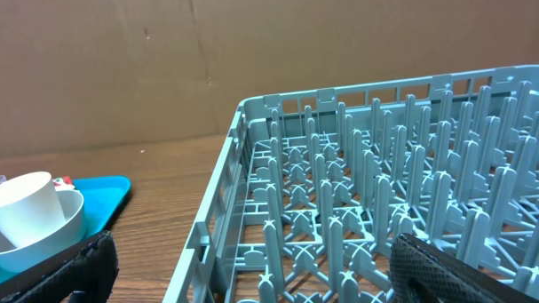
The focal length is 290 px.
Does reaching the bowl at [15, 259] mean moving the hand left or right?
left

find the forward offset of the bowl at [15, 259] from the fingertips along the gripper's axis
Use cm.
about 16.3 centimeters

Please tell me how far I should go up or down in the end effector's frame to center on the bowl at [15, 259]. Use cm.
down 18.1 centimeters

